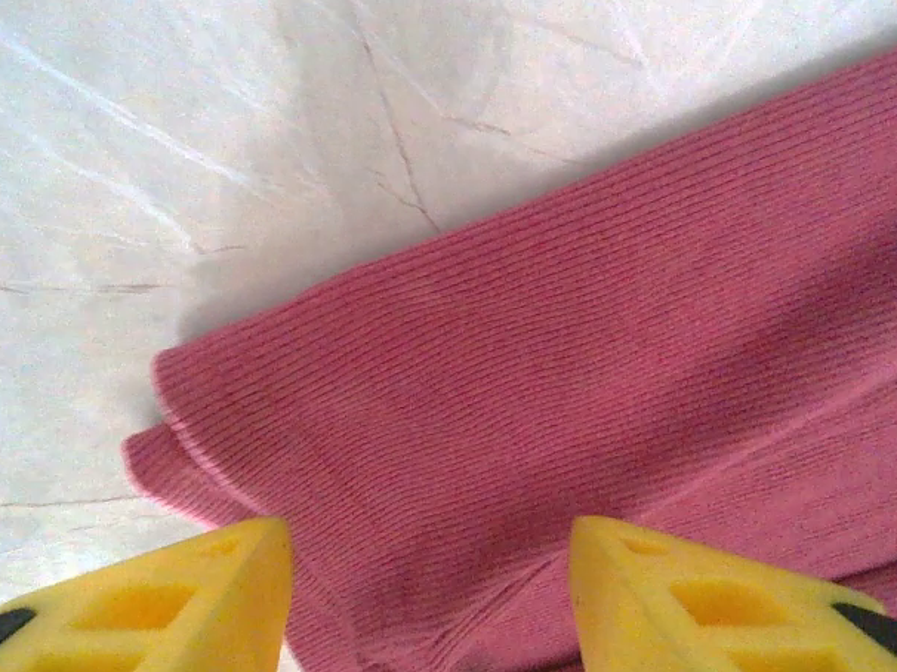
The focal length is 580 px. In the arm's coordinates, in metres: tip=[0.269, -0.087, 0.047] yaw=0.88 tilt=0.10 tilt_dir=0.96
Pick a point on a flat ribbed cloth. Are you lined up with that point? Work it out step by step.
Flat ribbed cloth: at (582, 372)
Spot straight below the gripper: (413, 435)
Offset right in the picture ≈ 0.034 m
Offset up in the picture ≈ 0.012 m
Picture right, in the arm's axes = (cos(yaw), sin(yaw)) = (cos(0.88), sin(0.88)) = (0.637, 0.771)
Picture up, in the arm's axes = (-sin(yaw), cos(yaw)) = (-0.771, 0.637)
Move = offset right × picture right + offset up × picture up = 0.034 × (0.637, 0.771) + 0.012 × (-0.771, 0.637) = (0.012, 0.034) m
Goal = tip + move = (0.269, -0.087) + (0.012, 0.034) = (0.281, -0.053) m
Length of the move = √(0.012² + 0.034²) = 0.036 m
Lined up (within 0.02 m)? 0.036 ≥ 0.02, so no
